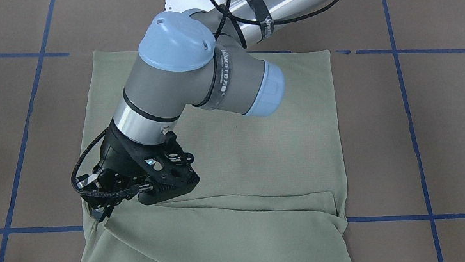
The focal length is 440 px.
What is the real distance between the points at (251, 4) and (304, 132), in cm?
34.4
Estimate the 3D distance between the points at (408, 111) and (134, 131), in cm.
64.3
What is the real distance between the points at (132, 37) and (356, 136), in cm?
55.2
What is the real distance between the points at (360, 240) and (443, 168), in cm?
24.2
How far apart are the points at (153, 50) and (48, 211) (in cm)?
49.2
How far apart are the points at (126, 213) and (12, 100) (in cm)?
37.1
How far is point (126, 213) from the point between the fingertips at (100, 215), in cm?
13.7
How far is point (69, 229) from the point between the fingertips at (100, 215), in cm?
18.2
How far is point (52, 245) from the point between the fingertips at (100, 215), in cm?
19.6
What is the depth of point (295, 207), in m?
0.835
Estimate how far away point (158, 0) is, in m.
1.058
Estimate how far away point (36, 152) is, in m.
0.877
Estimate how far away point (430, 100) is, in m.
0.969
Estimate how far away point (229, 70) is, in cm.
52.9
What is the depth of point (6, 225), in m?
0.813
